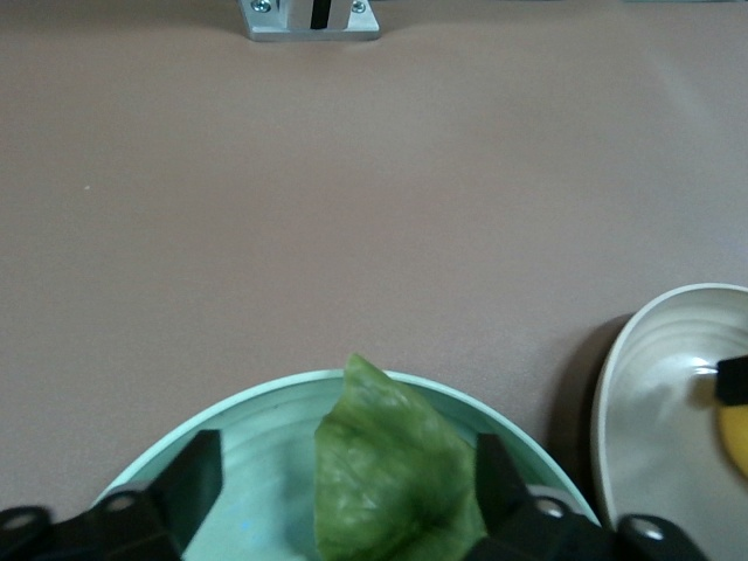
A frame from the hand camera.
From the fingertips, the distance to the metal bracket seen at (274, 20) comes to 24.2 cm.
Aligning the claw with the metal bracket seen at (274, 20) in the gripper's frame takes 5.0 cm to the left and 20.7 cm up.
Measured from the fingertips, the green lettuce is 2.0 cm away.
